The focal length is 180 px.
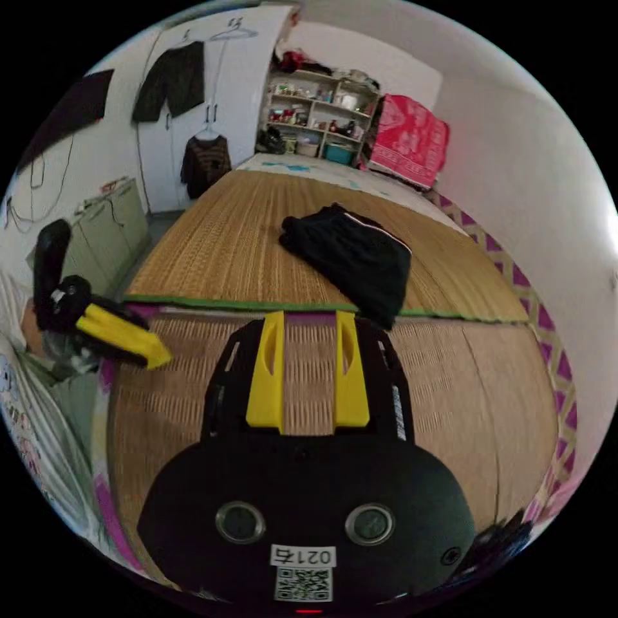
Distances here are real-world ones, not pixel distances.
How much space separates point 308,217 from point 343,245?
0.641 ft

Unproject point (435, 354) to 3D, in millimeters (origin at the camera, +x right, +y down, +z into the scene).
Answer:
(293, 96, 364)

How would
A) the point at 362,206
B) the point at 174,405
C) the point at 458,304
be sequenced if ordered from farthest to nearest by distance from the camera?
the point at 362,206, the point at 458,304, the point at 174,405

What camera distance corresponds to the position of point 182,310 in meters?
0.291

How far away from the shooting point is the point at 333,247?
42.3 centimetres

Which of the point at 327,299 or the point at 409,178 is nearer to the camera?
the point at 327,299

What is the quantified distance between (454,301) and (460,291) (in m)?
0.115

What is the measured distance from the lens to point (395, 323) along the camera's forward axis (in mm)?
389

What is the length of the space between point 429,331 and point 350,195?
0.885 meters

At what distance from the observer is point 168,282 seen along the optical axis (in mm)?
314

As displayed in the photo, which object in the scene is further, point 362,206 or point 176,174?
point 176,174

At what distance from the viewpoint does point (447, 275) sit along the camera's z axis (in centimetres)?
61.3

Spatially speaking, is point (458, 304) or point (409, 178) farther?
point (409, 178)

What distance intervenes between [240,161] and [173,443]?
7.446 feet

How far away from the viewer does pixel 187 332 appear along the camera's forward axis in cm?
27.0

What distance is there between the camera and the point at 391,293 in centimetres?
40.3

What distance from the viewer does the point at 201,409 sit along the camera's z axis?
0.210m

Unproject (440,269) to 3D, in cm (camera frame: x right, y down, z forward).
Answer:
(52.7, -17.9, 62.2)

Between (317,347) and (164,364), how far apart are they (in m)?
0.261

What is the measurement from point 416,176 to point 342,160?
963 millimetres

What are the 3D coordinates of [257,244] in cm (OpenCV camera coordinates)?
(-14.0, -18.1, 44.7)

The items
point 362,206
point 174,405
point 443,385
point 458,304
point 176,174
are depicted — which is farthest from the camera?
point 176,174

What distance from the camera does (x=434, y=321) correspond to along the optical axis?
1.402 feet
